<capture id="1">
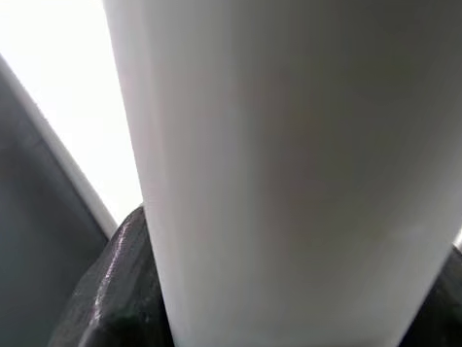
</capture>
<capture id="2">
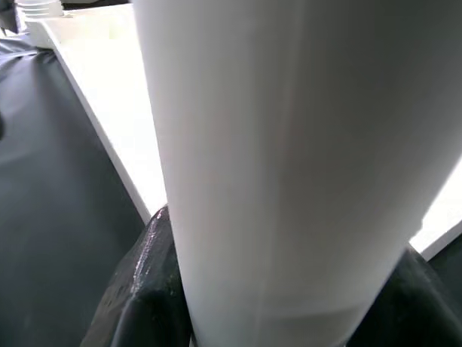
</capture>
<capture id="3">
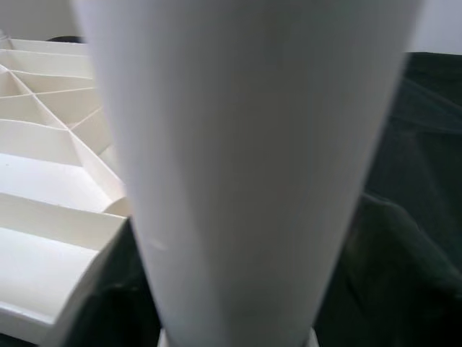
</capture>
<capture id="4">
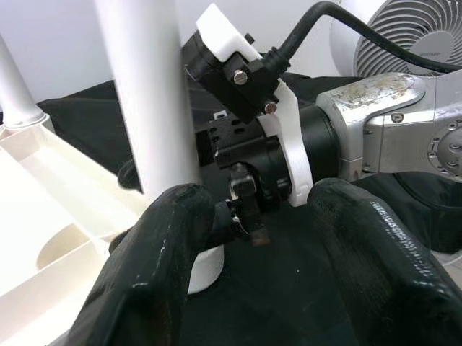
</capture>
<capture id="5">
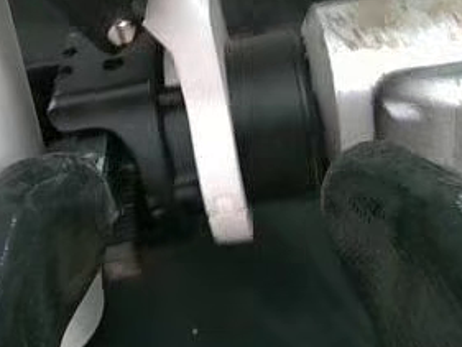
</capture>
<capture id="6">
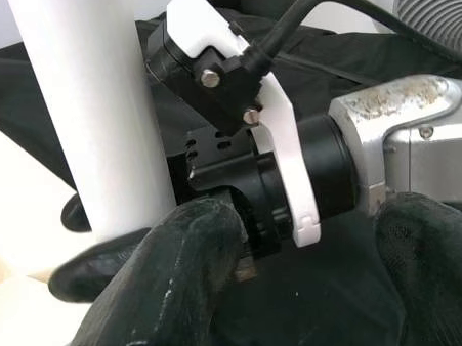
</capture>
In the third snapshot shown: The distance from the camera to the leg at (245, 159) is 4.9 centimeters.
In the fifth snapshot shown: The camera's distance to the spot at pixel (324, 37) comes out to 17.4 centimeters.
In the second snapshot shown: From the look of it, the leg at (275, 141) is 4.5 centimeters from the camera.
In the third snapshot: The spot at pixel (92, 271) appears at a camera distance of 6.0 centimeters.
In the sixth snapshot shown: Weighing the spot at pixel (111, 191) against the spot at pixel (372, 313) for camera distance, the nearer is the spot at pixel (111, 191).
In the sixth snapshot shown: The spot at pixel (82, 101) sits 16.1 centimeters from the camera.
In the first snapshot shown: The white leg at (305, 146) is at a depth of 5.0 centimeters.
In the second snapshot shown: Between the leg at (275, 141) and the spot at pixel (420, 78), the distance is 2.0 centimeters.
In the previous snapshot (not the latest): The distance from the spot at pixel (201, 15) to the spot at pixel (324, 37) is 3.3 centimeters.
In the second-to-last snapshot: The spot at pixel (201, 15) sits 16.3 centimeters from the camera.
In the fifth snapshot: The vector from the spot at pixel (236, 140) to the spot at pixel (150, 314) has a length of 10.8 centimeters.
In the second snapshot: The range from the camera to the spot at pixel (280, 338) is 5.7 centimeters.
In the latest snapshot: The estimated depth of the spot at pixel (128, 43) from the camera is 16.1 centimeters.
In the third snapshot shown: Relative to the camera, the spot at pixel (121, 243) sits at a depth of 6.3 centimeters.
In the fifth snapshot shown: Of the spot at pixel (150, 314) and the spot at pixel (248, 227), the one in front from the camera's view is the spot at pixel (248, 227).
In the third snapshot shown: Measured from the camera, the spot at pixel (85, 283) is 5.9 centimeters away.
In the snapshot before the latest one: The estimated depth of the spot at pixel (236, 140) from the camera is 17.9 centimeters.
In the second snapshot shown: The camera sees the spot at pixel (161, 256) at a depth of 6.2 centimeters.
